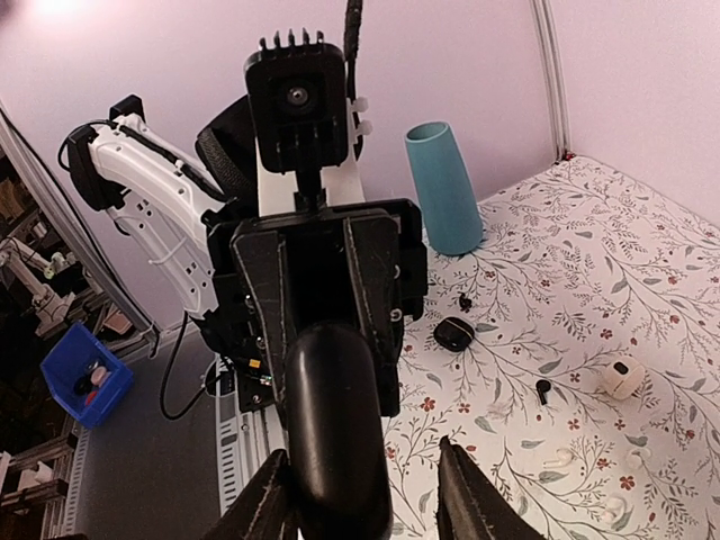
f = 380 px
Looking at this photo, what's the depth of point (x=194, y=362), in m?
Depth: 0.654 m.
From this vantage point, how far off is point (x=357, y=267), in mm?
Maybe 138 mm.
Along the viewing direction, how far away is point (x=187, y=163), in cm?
The camera is 31.7 cm from point (x=187, y=163).
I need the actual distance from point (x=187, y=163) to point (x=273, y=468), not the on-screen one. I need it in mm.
Just about 309 mm.
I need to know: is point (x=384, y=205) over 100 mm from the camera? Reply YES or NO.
YES
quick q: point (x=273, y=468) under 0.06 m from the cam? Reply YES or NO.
NO
